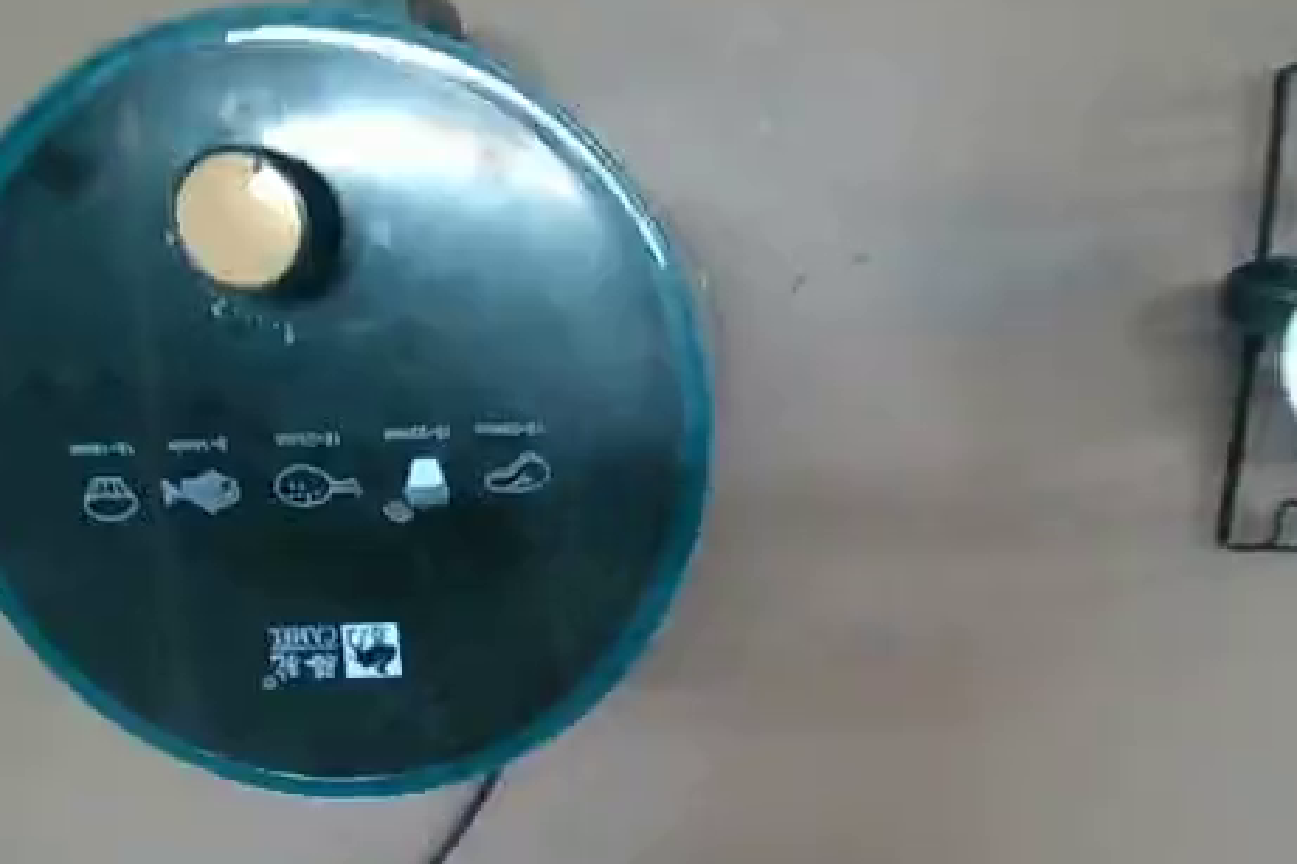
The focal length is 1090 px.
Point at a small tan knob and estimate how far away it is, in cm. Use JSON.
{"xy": [251, 218], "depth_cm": 25.3}
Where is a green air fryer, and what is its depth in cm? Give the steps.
Location: (319, 395)
Endpoints: (26, 108), (609, 691)
Apparent size = √((609 - 26)² + (691 - 108)²) = 824 px
Real size ≈ 20.9 cm
Depth = focal length · real size / apparent size = 1090 · 20.9 / 824 = 27.6 cm
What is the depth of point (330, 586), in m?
0.30
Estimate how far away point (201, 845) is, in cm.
60.6
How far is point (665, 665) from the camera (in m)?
0.57
